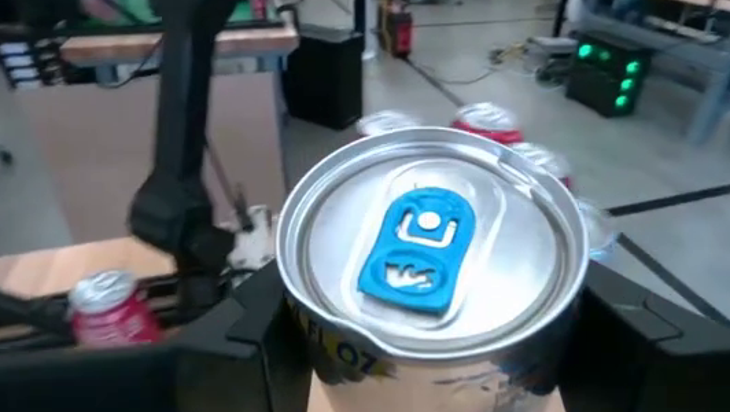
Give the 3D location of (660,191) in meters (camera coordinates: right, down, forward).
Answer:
(1.526, -0.075, 2.232)

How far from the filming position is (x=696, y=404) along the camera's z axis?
0.05 meters

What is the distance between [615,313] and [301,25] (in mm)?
2896

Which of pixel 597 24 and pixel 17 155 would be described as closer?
pixel 17 155

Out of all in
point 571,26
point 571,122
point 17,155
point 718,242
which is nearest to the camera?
point 718,242

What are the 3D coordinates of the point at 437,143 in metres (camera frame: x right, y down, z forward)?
(0.015, -0.013, 0.092)

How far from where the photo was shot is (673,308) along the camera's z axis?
6.8 centimetres

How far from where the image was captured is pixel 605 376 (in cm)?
7.1

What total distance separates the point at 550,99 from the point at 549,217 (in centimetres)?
363.7

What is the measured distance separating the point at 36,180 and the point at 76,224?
2.245 feet

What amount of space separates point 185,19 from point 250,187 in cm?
152.4

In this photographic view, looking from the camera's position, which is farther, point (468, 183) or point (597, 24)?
point (597, 24)

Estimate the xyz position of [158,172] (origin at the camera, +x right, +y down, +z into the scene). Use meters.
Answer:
(-0.211, -0.035, 0.463)

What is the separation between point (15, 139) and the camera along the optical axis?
2653 mm

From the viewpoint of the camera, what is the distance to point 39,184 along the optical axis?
2.24 metres

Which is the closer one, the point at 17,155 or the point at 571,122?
the point at 17,155

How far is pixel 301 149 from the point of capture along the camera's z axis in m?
2.49

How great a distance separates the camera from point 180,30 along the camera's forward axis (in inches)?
16.49

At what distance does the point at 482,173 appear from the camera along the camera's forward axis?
0.09 meters

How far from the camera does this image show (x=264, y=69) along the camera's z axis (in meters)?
1.72

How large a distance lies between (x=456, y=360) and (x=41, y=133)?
1962mm

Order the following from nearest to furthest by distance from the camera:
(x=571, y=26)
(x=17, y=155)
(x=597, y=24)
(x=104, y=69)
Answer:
1. (x=104, y=69)
2. (x=17, y=155)
3. (x=597, y=24)
4. (x=571, y=26)

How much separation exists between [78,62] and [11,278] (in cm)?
125.3
